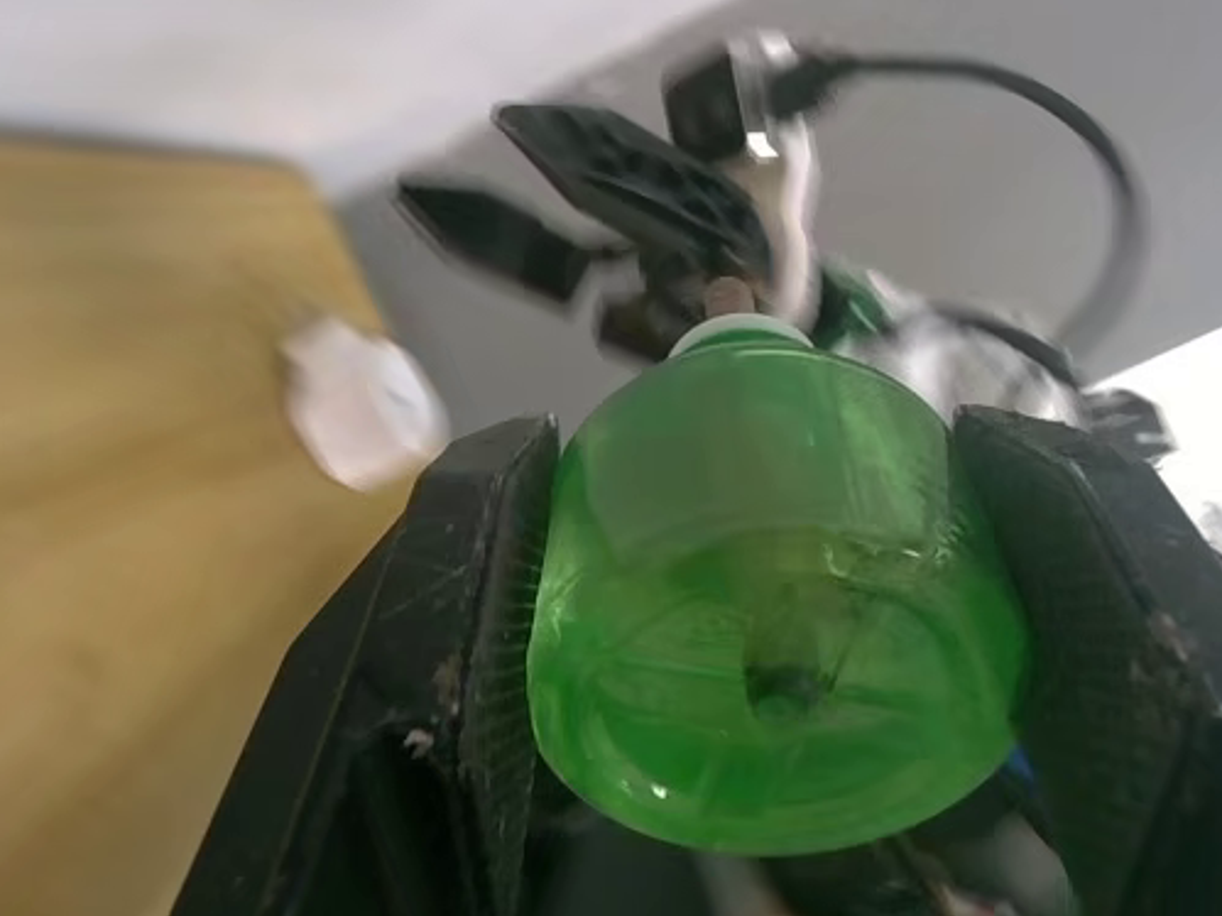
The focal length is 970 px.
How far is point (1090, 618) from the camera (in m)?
0.070
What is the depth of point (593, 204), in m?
0.234
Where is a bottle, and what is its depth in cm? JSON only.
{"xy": [765, 628], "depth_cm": 8.0}
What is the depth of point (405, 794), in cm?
6.0
